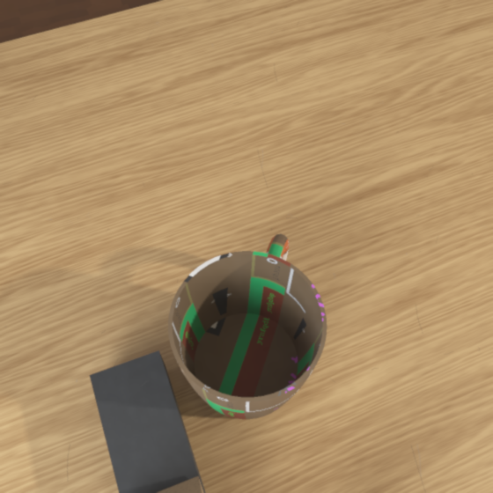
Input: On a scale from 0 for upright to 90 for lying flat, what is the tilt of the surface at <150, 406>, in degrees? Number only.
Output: 90
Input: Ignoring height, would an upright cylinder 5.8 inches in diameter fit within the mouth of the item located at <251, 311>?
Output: No
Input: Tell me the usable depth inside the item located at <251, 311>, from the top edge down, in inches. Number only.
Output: 2.9
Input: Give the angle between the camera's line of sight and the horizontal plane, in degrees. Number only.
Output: 62
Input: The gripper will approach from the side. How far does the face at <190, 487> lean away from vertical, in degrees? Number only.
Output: 28
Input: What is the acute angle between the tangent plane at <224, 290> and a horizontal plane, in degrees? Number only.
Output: 85
